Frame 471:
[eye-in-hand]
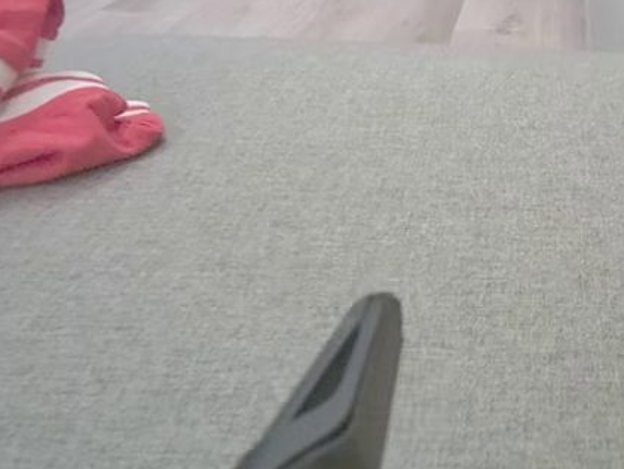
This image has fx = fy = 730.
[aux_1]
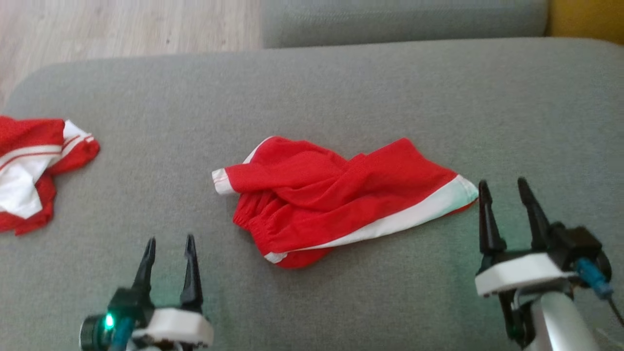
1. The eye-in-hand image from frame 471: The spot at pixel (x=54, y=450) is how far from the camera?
7.5 inches
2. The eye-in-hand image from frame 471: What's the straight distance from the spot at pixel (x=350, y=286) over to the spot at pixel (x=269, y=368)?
1.4 inches
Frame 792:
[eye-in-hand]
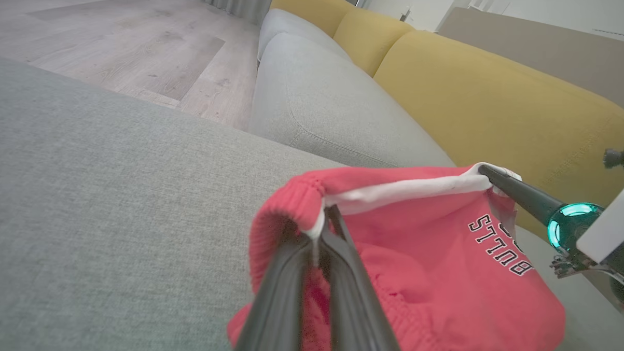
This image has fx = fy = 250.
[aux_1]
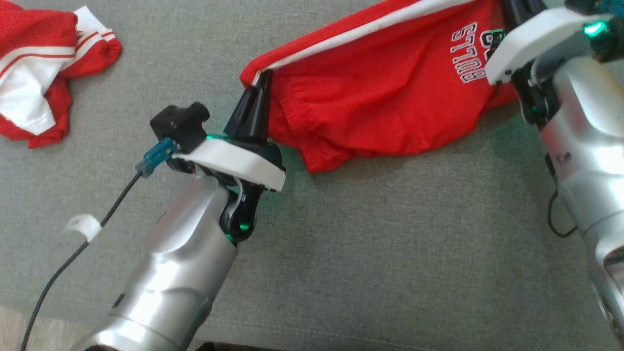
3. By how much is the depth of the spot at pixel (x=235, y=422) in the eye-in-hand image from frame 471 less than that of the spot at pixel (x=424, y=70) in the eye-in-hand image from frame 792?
35.5 inches
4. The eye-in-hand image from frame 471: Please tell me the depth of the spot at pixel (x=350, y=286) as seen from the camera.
8.6 inches
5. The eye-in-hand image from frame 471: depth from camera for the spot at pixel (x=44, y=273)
9.8 inches
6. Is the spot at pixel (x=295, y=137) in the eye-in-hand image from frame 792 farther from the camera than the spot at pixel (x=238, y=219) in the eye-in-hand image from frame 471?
Yes
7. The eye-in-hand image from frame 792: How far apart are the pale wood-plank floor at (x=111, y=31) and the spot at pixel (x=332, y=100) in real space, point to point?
51.7 inches
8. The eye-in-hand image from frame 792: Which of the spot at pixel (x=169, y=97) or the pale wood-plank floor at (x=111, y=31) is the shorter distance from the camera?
The spot at pixel (x=169, y=97)
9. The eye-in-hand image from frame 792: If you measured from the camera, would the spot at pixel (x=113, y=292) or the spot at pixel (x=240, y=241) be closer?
The spot at pixel (x=113, y=292)
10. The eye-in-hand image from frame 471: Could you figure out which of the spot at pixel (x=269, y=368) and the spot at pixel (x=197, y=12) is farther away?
The spot at pixel (x=197, y=12)
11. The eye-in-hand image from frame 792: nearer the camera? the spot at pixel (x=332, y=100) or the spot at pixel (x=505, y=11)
The spot at pixel (x=332, y=100)
